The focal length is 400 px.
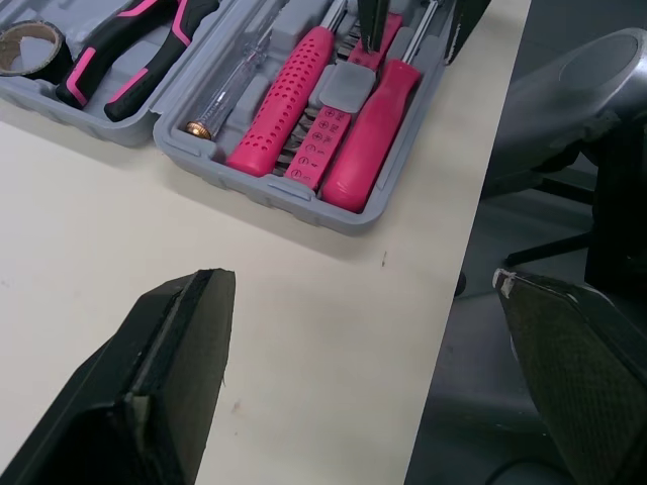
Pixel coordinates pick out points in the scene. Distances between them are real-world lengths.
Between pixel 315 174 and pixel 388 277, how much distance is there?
0.194 feet

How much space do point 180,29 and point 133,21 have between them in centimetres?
2.9

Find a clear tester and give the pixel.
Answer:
(226, 90)

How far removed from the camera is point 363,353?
6.86 inches

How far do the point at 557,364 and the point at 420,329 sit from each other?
0.104 m

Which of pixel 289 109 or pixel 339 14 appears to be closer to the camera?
pixel 289 109

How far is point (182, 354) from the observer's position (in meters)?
0.063

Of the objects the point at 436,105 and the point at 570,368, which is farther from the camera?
the point at 436,105

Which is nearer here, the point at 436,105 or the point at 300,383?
the point at 300,383

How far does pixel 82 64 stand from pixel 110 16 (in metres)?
0.040

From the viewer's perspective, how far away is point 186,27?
8.64 inches

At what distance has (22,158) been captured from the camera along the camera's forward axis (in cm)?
20.4

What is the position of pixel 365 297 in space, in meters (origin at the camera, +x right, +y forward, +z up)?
(0.018, 0.183, -0.025)

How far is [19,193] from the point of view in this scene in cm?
19.7

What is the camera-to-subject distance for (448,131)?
8.62 inches

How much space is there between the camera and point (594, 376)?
0.066m

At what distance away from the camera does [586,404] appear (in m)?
0.068

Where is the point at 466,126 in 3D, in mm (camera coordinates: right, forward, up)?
(78, 220, 64)
